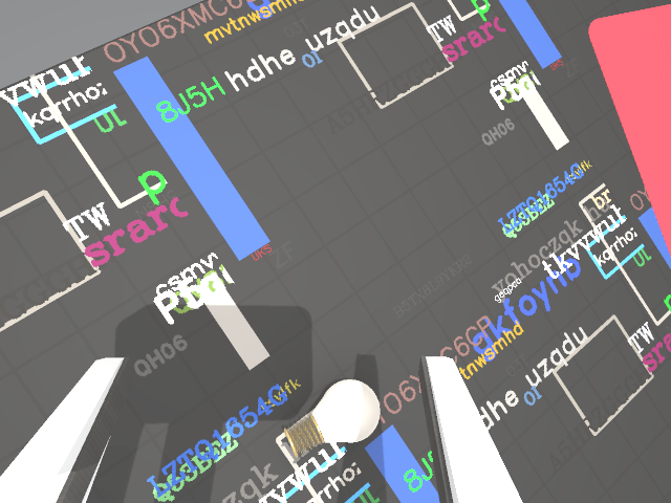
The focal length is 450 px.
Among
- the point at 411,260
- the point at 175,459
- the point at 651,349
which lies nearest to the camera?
the point at 175,459

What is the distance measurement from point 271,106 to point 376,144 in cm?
5.1

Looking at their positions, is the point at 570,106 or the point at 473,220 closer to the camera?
the point at 473,220

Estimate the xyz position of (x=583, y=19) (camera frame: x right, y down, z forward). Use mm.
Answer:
(138, -129, 250)

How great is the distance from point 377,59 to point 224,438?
18.2 centimetres

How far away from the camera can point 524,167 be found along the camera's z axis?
228mm

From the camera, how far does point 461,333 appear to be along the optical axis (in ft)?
0.681

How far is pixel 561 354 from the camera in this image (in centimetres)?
21.9

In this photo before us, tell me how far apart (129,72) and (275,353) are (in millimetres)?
131

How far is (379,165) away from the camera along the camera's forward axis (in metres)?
0.209

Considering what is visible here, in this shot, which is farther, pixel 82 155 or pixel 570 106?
pixel 570 106

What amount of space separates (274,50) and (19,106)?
10.5 centimetres

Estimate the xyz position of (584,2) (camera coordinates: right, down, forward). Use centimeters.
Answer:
(13.9, -13.9, 25.2)

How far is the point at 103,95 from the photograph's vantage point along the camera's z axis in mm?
183

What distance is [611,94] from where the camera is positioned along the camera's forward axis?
0.813 ft

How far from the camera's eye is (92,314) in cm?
17.1

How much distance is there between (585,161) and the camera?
0.780 ft
